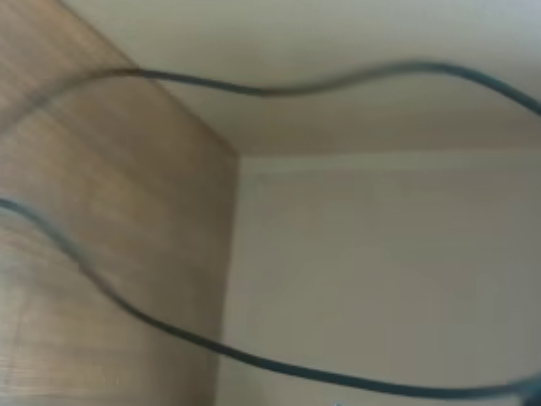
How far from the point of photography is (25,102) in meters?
0.55

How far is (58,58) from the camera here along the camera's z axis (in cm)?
59.9

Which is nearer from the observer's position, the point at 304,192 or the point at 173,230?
the point at 173,230

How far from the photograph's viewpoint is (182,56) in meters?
0.72

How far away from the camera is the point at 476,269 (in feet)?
2.96

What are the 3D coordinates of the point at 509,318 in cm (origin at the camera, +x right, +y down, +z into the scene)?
(30.3, 15.2, 87.4)

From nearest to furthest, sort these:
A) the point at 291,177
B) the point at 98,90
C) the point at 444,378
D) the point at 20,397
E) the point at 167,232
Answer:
1. the point at 20,397
2. the point at 98,90
3. the point at 167,232
4. the point at 444,378
5. the point at 291,177

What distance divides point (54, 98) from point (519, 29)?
1.479 ft

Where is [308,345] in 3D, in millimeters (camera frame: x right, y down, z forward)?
(53, 212, 941)

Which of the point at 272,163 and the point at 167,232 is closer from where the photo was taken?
the point at 167,232

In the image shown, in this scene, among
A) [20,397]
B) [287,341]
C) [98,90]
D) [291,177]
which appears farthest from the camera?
[291,177]

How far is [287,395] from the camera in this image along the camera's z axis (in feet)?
3.05

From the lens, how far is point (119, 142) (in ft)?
2.31

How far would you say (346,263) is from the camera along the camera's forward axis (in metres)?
0.95

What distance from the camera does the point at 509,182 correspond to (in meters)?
0.92

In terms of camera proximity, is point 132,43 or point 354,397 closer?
point 132,43

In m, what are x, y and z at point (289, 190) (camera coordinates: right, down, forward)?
(0.026, -0.019, 1.012)

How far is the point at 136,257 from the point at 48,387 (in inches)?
8.01

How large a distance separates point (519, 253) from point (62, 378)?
2.017ft

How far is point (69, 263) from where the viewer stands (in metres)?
0.61

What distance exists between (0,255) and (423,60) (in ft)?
1.60

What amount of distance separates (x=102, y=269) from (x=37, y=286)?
109 millimetres

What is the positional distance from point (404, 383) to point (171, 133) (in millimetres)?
466
